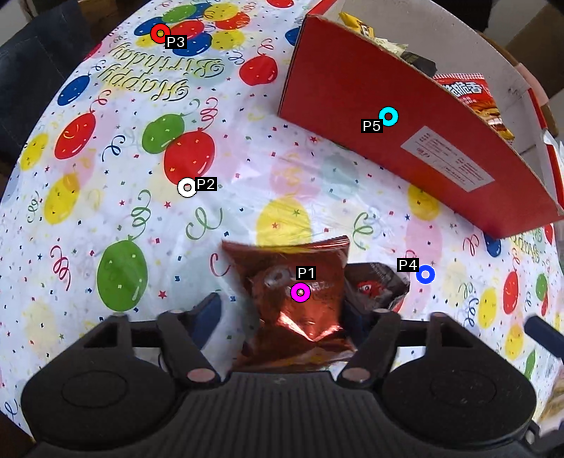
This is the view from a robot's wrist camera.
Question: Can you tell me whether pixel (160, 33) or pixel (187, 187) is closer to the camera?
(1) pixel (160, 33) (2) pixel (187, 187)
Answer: (2) pixel (187, 187)

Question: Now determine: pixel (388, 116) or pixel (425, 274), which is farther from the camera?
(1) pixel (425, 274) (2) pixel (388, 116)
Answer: (1) pixel (425, 274)

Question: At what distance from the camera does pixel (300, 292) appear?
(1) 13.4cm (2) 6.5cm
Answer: (1) 13.4cm

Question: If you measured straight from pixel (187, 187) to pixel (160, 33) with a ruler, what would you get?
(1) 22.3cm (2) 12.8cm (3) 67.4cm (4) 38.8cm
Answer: (1) 22.3cm

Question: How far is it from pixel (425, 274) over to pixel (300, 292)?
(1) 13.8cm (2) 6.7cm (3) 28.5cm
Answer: (1) 13.8cm

